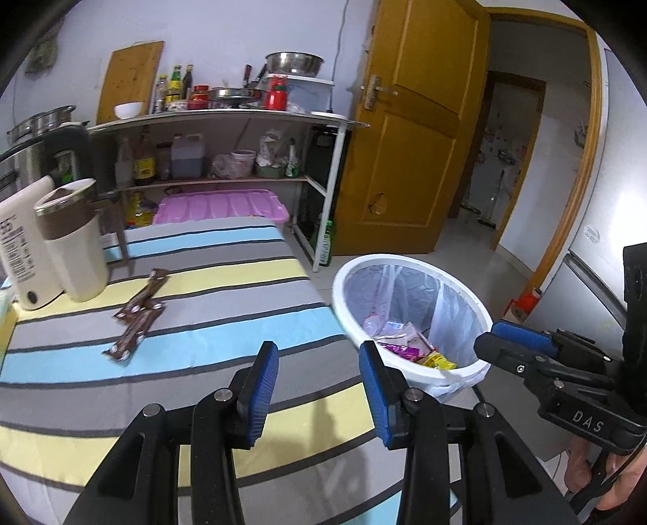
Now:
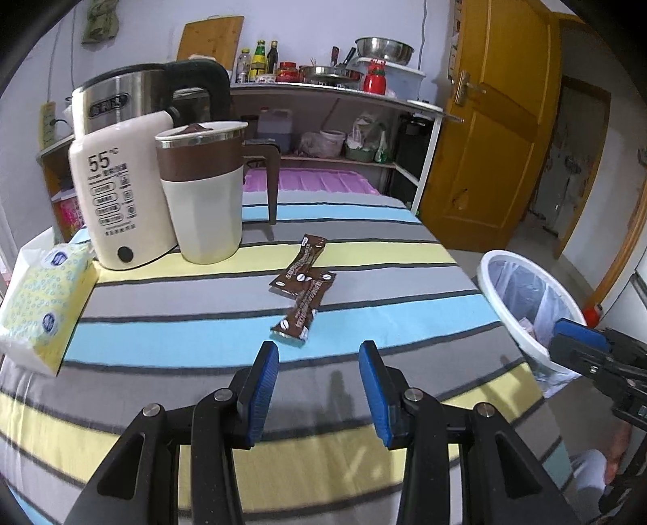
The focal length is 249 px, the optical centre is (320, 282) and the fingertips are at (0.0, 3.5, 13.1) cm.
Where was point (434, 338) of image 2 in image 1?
[245, 357]
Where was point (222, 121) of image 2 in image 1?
[81, 180]
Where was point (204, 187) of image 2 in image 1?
[67, 242]
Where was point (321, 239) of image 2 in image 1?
[164, 271]
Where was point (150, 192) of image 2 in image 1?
[41, 246]
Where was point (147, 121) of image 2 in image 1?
[33, 189]
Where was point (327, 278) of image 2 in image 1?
[157, 307]
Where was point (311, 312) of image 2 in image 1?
[137, 338]
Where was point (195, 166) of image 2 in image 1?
[61, 226]
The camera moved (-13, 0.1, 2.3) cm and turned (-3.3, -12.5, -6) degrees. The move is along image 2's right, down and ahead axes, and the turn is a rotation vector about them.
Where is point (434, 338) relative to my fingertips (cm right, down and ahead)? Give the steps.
Match in image 1: (245, 357)
Lens distortion: too large to triangulate
Depth ≈ 20.2 cm
Right of the camera ≈ 10.1 cm
Down from the camera ≈ 5.0 cm
From the fingertips = (right, down, depth) - fingertips = (10.1, 5.0, 20.2) - (0.0, 3.5, 13.1) = (10.1, 1.5, 7.1) cm
If I closed now, would that point be between the fingertips? no
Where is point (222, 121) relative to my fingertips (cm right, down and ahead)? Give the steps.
Match in image 1: (81, 180)
Lens distortion: too large to triangulate
Depth ≈ 20.7 cm
Right of the camera ≈ -10.4 cm
Down from the camera ≈ -16.9 cm
From the fingertips = (right, down, depth) - fingertips = (-10.4, -16.9, 20.7) - (0.0, 3.5, 13.1) = (-10.4, -20.4, 7.6) cm
If I closed now, would that point be between the fingertips? no
